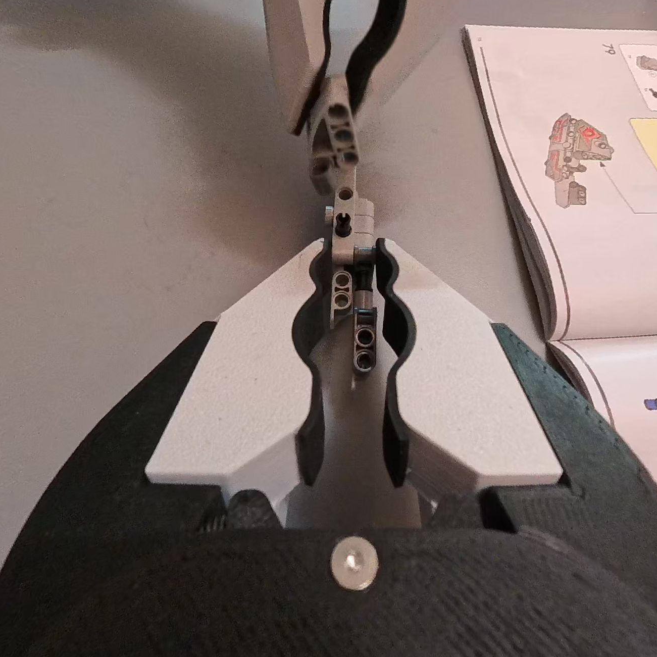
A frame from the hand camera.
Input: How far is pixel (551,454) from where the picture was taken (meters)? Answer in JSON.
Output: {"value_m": 0.067}
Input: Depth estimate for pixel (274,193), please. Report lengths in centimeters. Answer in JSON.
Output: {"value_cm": 18.7}
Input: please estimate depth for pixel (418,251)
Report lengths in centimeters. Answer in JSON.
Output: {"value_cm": 17.8}
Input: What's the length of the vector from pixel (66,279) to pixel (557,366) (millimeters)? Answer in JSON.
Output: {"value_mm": 204}
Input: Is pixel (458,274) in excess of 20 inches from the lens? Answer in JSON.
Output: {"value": false}
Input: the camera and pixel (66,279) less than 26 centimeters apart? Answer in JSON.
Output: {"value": true}
